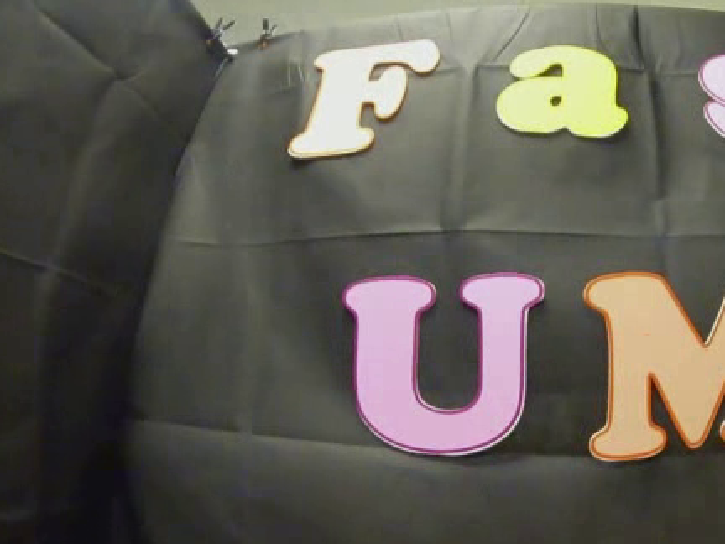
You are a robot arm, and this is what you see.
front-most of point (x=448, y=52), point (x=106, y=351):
Point (x=106, y=351)
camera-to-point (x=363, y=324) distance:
38.3 inches
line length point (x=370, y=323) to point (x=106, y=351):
21.8 inches
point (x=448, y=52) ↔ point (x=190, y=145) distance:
27.1 inches
